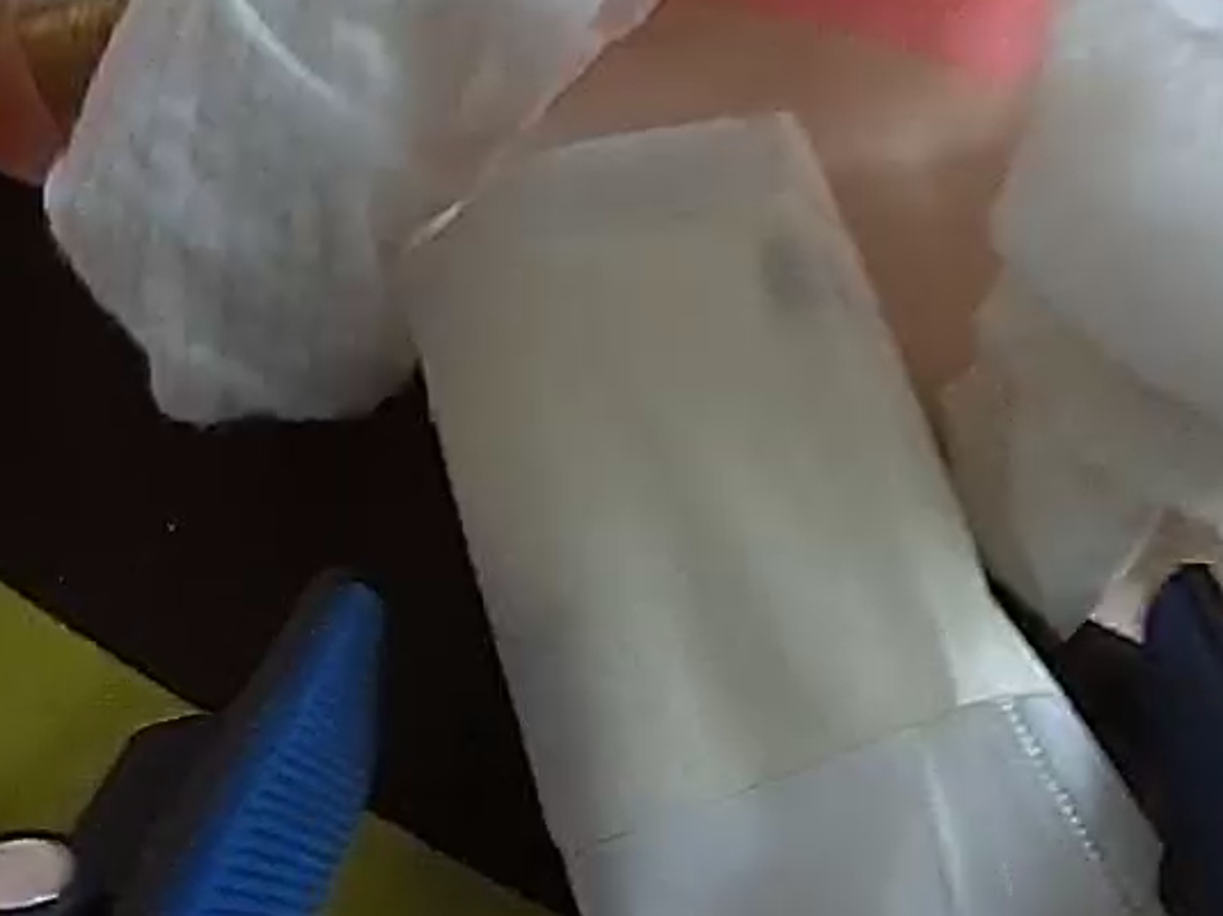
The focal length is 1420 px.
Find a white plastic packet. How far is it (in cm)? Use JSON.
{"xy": [864, 871], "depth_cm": 9.1}
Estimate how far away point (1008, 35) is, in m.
0.174
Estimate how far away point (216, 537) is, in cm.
13.9
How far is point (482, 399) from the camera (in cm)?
12.0
